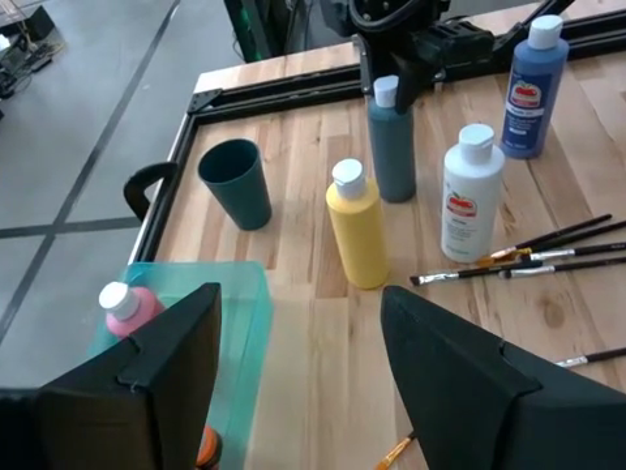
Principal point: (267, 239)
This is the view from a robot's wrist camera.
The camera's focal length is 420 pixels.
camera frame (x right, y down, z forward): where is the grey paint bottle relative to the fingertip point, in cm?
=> (12.1, -14.1, 34.1)
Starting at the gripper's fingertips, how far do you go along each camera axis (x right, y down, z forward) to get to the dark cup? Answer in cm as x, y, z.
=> (-3.7, -6.5, 42.3)
